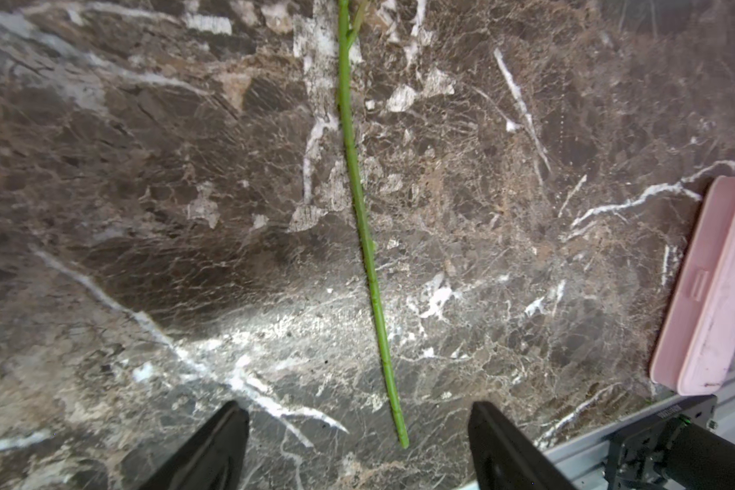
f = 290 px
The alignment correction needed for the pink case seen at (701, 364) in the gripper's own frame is 33 cm to the right and 13 cm down.
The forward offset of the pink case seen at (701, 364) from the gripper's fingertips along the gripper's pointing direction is 14 cm.
